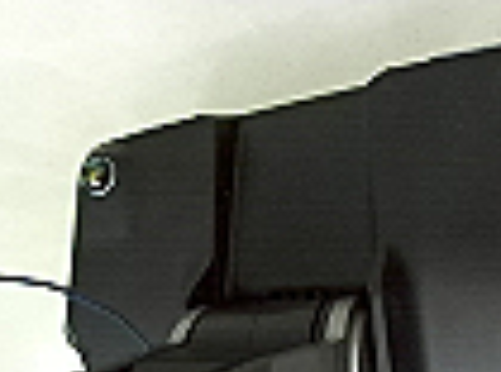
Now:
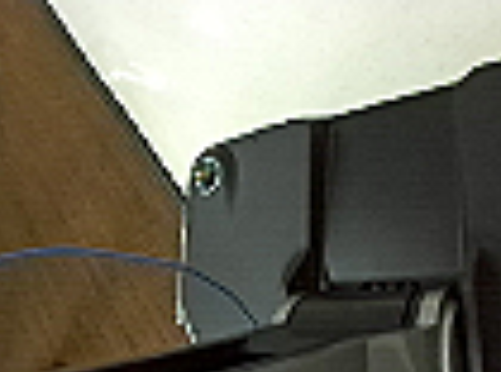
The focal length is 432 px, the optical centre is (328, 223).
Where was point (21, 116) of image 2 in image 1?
out of view
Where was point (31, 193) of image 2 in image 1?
out of view
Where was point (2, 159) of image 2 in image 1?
out of view
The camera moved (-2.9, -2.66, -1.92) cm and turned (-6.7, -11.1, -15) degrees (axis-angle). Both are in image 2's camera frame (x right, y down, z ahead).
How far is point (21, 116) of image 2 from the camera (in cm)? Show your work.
In image 1: out of view, so can't triangulate
Estimated depth ≈ 154.6 cm
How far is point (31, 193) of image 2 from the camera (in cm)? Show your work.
In image 1: out of view, so can't triangulate
Estimated depth ≈ 147.5 cm
